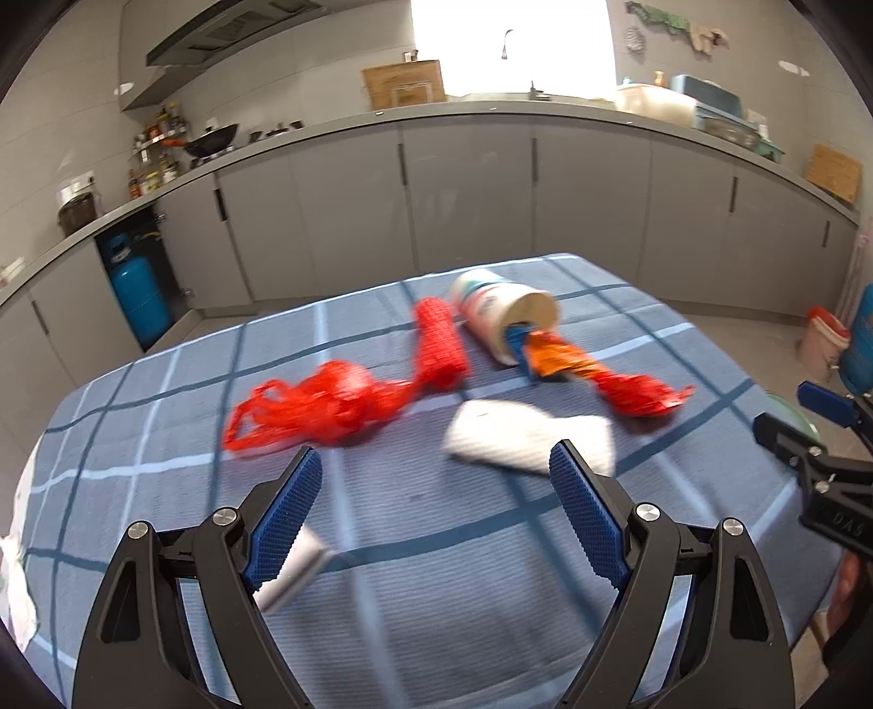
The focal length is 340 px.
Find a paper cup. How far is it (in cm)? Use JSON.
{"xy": [486, 299], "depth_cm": 26.5}
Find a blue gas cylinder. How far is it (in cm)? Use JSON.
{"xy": [147, 311], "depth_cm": 122.9}
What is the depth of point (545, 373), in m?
0.256
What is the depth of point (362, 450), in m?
0.222
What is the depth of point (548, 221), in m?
1.034
